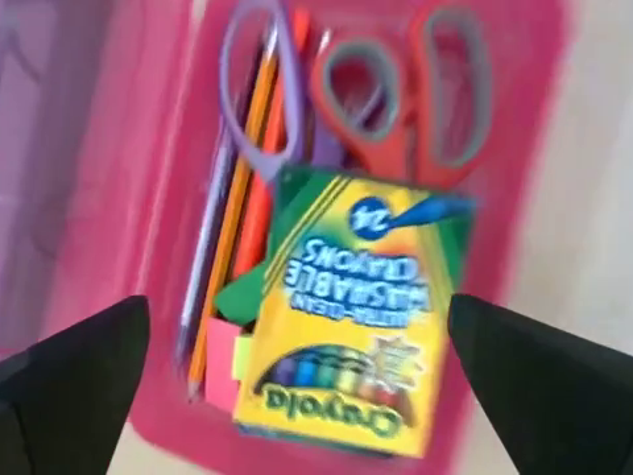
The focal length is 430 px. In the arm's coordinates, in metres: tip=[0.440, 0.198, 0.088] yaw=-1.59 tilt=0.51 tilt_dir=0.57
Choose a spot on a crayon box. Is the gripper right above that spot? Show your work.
Crayon box: pixel (359, 317)
Where the gripper would land: (329, 302)
Offset right in the image ≈ 0.010 m
Offset up in the image ≈ -0.006 m
Image right, in the arm's axes = (cos(yaw), sin(yaw)) = (cos(-1.59), sin(-1.59)) = (-0.019, -1.000)
Image up, in the arm's axes = (-sin(yaw), cos(yaw)) = (1.000, -0.019)
Move = offset right * image right + offset up * image up = 0.010 * (-0.019, -1.000) + (-0.006) * (1.000, -0.019) = (-0.006, -0.010) m
Goal = tip + move = (0.440, 0.198) + (-0.006, -0.010) = (0.434, 0.188) m
Distance to move = sqrt((-0.006)^2 + (-0.010)^2) = 0.012 m
Lined up (within 0.02 m)? 0.012 < 0.02, so yes
